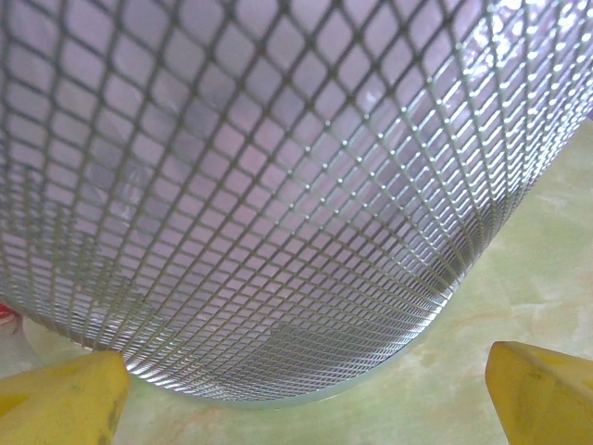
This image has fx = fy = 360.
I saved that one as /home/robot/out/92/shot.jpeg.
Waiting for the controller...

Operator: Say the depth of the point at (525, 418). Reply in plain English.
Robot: From the viewpoint of this photo, the point at (525, 418) is 0.079m away.
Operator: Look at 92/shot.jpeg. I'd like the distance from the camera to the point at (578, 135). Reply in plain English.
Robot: The depth of the point at (578, 135) is 0.234m.
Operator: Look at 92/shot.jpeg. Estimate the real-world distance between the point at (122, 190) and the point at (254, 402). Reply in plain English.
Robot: The distance from the point at (122, 190) to the point at (254, 402) is 0.110m.
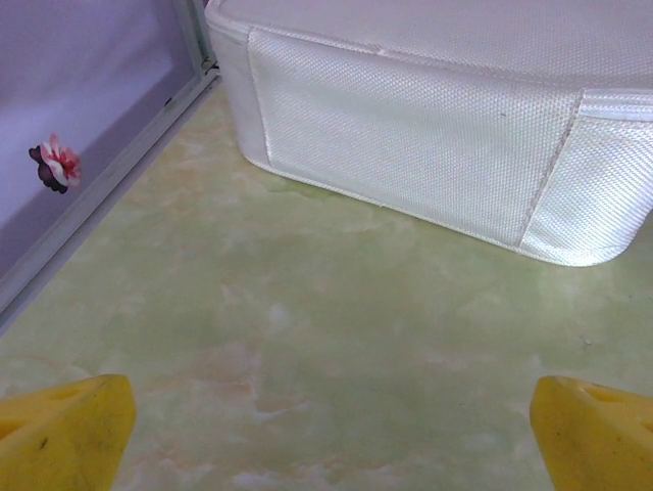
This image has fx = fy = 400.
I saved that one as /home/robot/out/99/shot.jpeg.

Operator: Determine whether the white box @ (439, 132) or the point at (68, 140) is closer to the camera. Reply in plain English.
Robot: Between the white box @ (439, 132) and the point at (68, 140), the one that comes first in depth is the white box @ (439, 132).
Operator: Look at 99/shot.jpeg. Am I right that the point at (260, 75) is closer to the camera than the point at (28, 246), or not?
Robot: yes
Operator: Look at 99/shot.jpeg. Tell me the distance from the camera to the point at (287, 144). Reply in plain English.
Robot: From the lens, the point at (287, 144) is about 0.237m away.
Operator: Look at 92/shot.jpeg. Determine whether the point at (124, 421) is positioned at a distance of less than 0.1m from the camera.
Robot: no
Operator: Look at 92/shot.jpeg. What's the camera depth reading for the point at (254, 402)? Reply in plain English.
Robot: From where the picture was taken, the point at (254, 402) is about 0.137m away.
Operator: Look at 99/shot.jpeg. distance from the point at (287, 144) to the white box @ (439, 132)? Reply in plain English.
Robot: The vector from the point at (287, 144) to the white box @ (439, 132) has a length of 0.094m.
